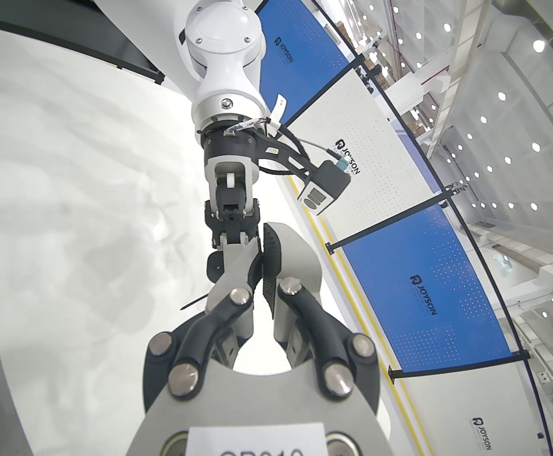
How far back is the surface at (480, 400) relative to the surface at (152, 280), as seen by the camera, in metres? Format: JSON
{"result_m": 1.27}
From the camera, how far is the surface at (335, 42), in metres? Format: JSON
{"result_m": 1.49}
Between the surface at (401, 420) and the surface at (404, 25), which is at greater depth? Format: JSON
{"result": "surface at (404, 25)"}
Please tell me the depth of the surface at (98, 353) as seen from the camera. Use metres. Format: JSON
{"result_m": 0.20}
From the surface at (152, 280), how far is the surface at (404, 25), in metres? Format: JSON
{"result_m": 7.20}
